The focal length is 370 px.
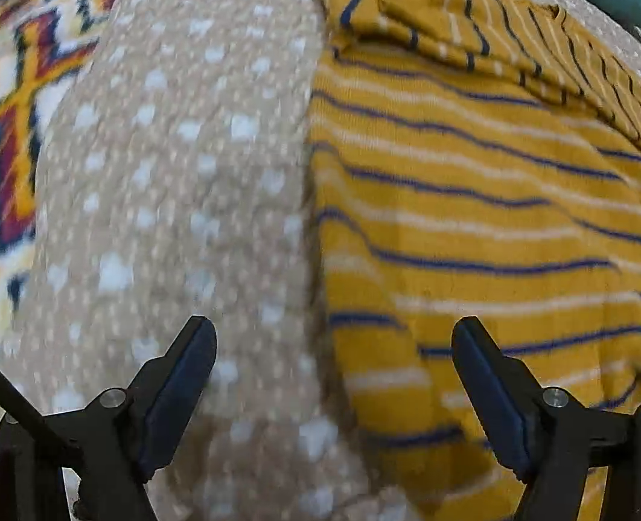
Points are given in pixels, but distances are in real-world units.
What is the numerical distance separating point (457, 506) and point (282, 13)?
0.988 ft

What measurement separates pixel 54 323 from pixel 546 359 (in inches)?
8.87

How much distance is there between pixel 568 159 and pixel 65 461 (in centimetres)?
28.4

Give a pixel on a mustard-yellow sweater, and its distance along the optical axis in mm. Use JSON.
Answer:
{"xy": [507, 204], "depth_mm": 182}

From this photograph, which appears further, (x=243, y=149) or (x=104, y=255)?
(x=243, y=149)

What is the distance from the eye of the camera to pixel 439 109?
0.648ft

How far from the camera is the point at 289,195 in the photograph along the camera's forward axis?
171 mm

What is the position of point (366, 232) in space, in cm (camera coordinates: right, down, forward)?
(2.0, -1.2, 15.9)

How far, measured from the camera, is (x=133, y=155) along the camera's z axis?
16.3cm

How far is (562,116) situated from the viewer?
0.706 feet

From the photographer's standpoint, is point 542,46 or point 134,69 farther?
point 542,46

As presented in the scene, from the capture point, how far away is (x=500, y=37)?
0.22 meters

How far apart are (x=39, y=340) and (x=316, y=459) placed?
12.7 cm

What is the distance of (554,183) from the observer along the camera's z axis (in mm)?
198

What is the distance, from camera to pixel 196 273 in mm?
151

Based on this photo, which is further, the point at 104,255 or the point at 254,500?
the point at 104,255

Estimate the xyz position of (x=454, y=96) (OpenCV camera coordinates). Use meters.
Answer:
(0.084, -0.101, 0.205)

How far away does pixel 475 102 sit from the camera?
0.683 ft
